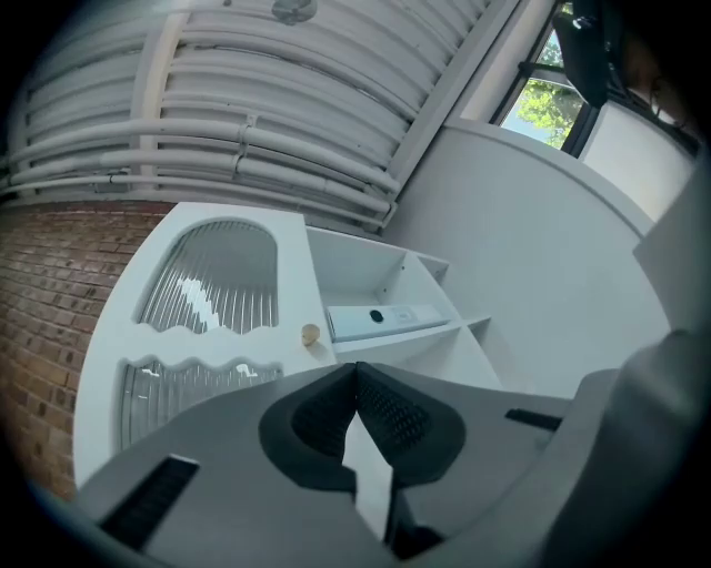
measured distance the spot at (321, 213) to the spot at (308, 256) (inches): 37.6
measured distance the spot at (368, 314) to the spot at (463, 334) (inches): 12.5
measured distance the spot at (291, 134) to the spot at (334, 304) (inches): 48.1
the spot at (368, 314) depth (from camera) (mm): 300
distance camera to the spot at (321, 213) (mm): 1136
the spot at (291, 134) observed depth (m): 0.915
